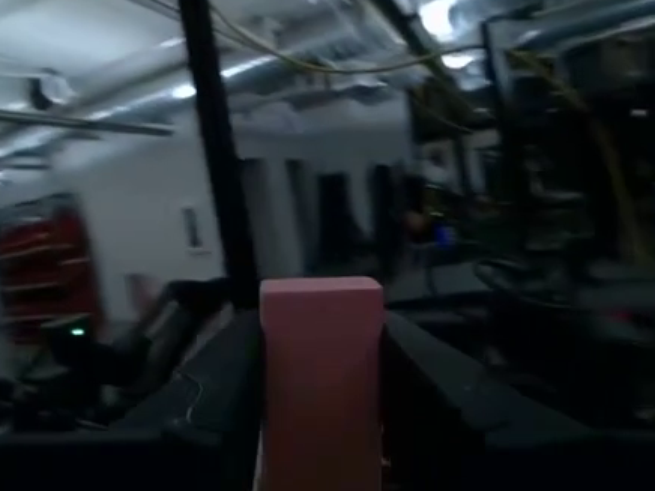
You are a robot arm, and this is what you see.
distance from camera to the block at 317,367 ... 3.7 in.
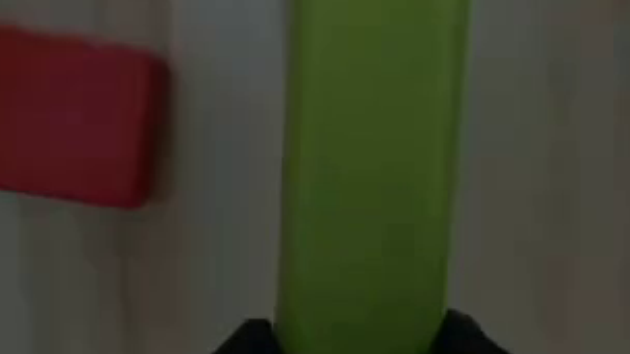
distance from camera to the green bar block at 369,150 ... 3.6 in.
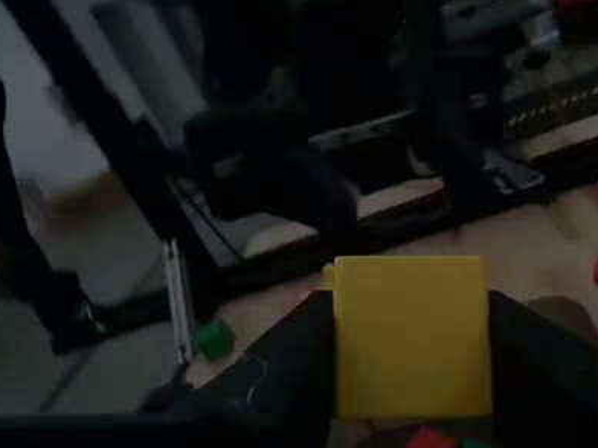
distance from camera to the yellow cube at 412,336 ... 3.5 in.
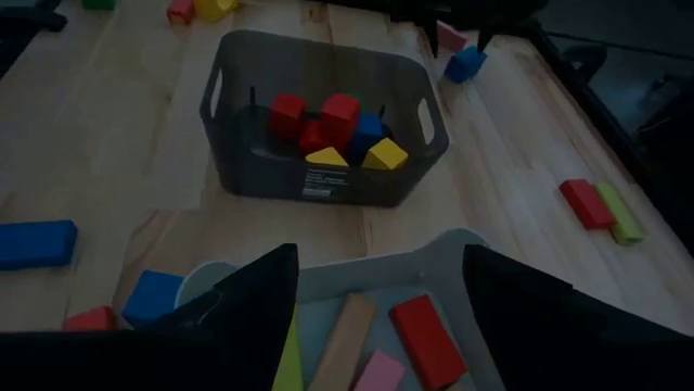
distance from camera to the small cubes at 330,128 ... 12.8 in.
